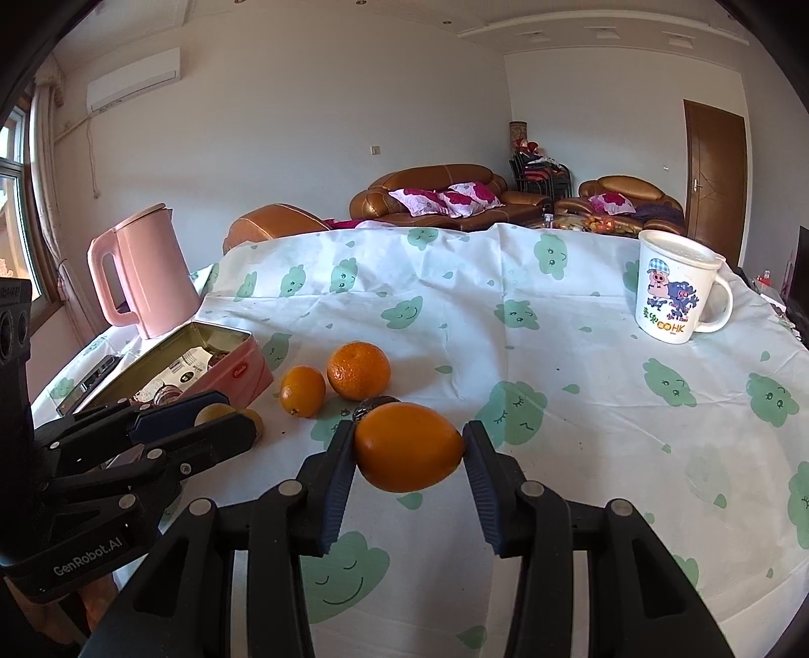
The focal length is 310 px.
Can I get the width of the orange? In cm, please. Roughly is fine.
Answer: 4
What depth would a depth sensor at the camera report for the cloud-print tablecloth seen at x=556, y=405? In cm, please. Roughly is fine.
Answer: 20
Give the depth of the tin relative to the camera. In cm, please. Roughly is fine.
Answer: 23
